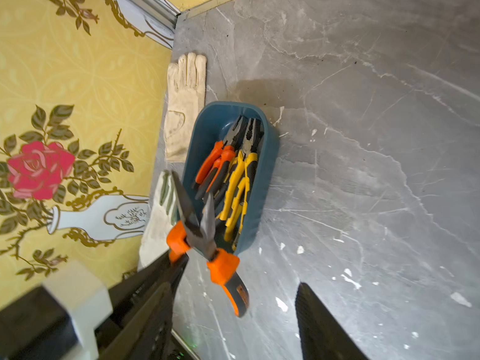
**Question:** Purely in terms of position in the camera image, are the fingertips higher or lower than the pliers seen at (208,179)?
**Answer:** In the camera image, the fingertips appear lower than the pliers seen at (208,179).

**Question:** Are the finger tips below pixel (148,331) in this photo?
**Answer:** No.

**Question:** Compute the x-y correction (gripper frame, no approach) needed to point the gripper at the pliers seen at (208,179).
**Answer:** Move 40 millimeters to the left and 86 millimeters down.

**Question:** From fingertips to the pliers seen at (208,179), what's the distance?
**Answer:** I estimate 287 millimeters.

